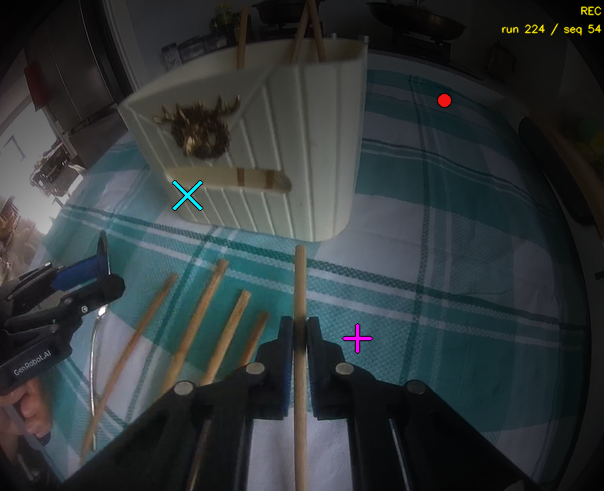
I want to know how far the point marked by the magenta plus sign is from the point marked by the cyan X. 0.159m
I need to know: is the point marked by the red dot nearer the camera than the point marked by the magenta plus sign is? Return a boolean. False
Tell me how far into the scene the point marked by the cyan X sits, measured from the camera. 0.160m
